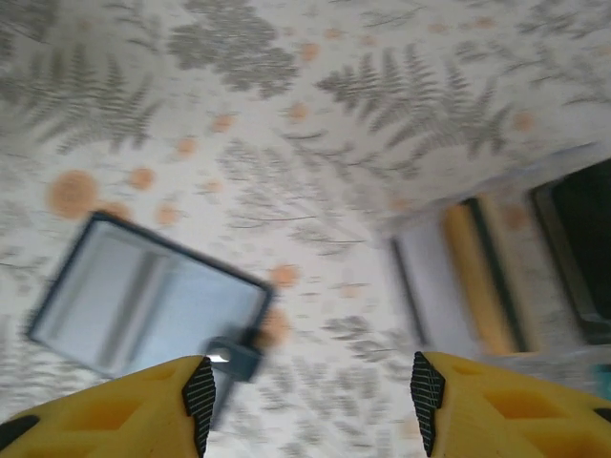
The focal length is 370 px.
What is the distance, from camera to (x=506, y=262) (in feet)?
0.647

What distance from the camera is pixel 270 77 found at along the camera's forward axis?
313mm

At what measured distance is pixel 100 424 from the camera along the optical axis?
0.070 m

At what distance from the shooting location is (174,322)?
261mm

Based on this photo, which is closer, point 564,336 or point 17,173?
point 564,336

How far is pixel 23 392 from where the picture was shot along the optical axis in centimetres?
26.3

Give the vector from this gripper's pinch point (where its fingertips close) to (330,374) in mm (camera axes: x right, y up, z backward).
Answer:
(14, -66, -166)

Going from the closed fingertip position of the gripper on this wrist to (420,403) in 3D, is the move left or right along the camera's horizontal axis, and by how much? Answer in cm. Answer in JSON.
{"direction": "right", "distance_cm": 2.6}

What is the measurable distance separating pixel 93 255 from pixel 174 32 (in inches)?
8.02

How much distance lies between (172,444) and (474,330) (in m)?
0.189

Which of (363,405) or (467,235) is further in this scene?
(363,405)

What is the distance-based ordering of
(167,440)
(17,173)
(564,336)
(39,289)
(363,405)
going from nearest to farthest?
(167,440) → (564,336) → (363,405) → (39,289) → (17,173)

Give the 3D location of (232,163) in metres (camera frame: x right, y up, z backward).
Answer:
(-0.060, 0.052, -0.296)

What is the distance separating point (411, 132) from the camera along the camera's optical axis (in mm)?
297

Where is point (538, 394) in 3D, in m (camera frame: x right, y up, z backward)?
(0.043, -0.031, -0.068)

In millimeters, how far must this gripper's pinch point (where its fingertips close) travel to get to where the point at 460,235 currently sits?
158

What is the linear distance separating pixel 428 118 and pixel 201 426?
0.917 ft

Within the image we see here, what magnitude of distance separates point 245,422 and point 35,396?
0.152m

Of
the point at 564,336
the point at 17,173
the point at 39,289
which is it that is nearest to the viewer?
the point at 564,336

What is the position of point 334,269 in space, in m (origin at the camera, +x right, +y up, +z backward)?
(0.019, -0.030, -0.275)

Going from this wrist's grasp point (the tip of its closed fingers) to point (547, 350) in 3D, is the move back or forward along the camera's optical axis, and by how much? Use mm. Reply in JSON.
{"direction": "forward", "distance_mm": 93}

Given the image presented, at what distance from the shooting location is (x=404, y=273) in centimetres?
25.8

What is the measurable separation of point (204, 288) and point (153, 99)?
168mm

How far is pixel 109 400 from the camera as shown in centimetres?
7.0

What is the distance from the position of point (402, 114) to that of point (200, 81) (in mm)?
171

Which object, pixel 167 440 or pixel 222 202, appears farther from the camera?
pixel 222 202

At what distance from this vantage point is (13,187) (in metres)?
0.299
